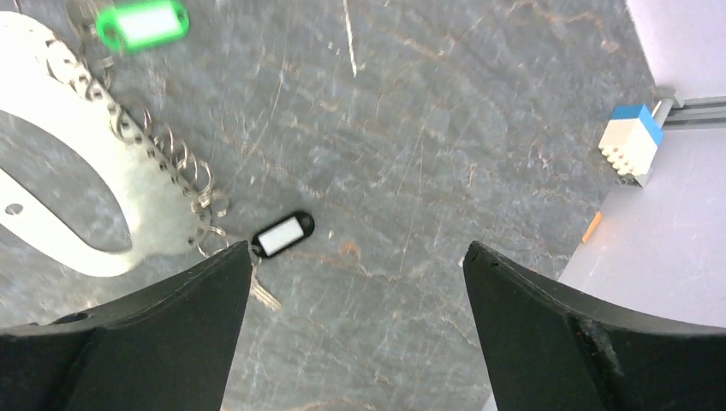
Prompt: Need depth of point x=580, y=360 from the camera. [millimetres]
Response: 71

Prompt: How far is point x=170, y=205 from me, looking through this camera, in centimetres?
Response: 23.0

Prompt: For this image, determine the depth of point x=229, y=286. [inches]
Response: 4.8

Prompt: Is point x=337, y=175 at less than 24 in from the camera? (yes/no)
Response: Yes

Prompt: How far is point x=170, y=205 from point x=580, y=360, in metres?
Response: 0.229

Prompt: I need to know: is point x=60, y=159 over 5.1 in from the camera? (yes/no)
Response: Yes

